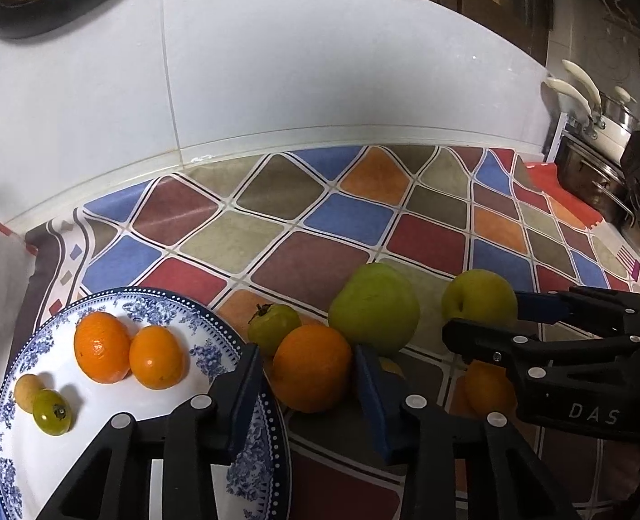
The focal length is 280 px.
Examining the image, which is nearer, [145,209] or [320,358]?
[320,358]

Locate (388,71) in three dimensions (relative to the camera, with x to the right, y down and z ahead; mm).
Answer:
(82, -223, 266)

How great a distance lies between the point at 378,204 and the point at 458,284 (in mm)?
150

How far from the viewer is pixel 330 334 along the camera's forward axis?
12.0 centimetres

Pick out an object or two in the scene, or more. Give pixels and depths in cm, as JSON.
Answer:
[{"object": "big green apple", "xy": [375, 307], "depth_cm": 12.8}, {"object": "loose orange", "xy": [311, 379], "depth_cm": 10.6}, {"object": "blue-and-white plate", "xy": [152, 296], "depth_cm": 16.2}, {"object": "green tomato-like fruit", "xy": [273, 327], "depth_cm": 13.8}]

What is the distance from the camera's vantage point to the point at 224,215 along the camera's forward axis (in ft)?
0.837

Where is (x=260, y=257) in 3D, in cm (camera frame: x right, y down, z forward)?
(-4.6, -0.2, 21.2)

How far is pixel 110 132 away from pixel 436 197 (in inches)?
14.21

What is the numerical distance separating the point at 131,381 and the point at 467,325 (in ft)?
0.617

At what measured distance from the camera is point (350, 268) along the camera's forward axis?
0.206 m

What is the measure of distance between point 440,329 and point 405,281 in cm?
5.7

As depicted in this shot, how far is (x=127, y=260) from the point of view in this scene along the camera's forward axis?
0.206 meters

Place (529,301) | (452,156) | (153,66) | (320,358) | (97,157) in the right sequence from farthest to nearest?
(452,156)
(97,157)
(153,66)
(529,301)
(320,358)

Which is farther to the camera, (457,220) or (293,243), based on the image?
(457,220)

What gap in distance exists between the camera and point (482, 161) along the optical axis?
356 mm

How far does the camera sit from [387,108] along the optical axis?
0.984ft

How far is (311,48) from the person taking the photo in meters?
0.223

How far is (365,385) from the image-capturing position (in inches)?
3.72
